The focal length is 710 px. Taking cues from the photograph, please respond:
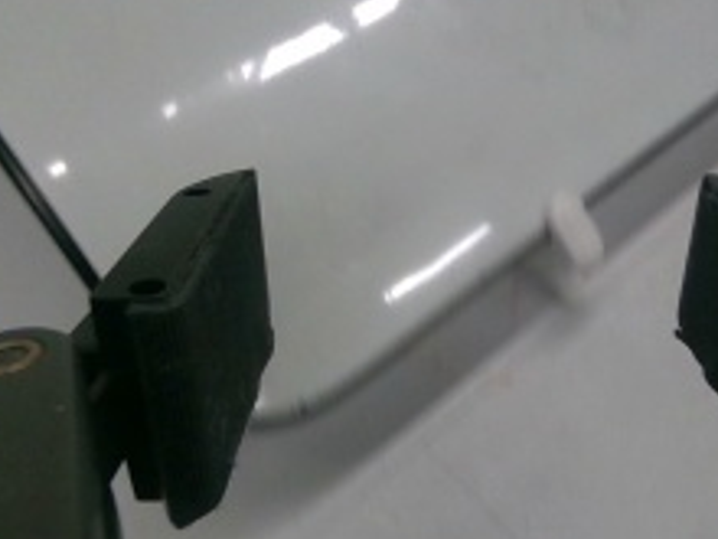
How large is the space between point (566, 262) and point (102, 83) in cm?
12.8

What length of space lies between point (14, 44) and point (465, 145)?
0.349ft

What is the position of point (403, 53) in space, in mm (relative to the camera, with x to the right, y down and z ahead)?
(12, -56, 185)

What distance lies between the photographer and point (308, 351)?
0.171m

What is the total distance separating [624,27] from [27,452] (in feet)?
0.683

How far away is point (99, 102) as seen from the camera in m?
0.157

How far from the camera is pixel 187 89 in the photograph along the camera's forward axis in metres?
0.164

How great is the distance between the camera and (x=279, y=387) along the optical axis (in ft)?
0.549

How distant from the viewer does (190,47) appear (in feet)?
0.541

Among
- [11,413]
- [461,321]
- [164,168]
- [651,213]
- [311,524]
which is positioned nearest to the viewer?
[11,413]

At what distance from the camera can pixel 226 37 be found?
16.8 centimetres

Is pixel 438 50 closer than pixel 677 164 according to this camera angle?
Yes

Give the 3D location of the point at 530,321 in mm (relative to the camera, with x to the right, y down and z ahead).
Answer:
(54, 16, 216)

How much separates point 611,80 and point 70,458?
7.65 inches

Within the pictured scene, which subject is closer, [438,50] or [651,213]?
[438,50]

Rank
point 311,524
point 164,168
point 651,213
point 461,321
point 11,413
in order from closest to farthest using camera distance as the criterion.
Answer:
point 11,413, point 164,168, point 311,524, point 461,321, point 651,213

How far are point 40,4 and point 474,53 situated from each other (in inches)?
4.14

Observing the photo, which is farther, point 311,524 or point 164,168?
point 311,524

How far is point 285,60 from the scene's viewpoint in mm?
173

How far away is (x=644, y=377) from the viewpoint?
0.202 m

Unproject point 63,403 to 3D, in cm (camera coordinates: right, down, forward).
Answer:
(-2.8, 1.3, 7.1)

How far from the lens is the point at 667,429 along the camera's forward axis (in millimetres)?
192

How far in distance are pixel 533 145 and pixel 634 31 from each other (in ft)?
0.186
